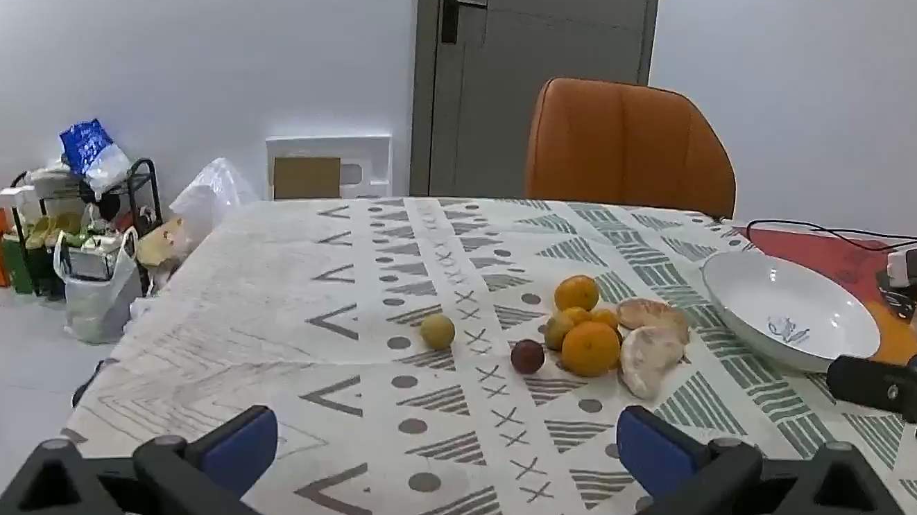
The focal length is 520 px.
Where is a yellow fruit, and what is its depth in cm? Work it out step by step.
Location: (591, 348)
Opposite edges: (590, 321), (590, 376)
Size in the image = 376 − 321 = 55 px
True size ≈ 4.0 cm
Depth = focal length × true size / size in the image = 520 × 4.0 / 55 = 37.8 cm
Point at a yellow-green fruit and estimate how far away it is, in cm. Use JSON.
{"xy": [437, 329], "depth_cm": 39.0}
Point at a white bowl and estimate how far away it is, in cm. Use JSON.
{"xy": [791, 314], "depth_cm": 46.0}
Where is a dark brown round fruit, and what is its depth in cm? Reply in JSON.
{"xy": [525, 355], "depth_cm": 37.1}
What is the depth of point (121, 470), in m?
0.08
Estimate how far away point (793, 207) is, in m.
1.08
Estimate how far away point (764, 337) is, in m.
0.37
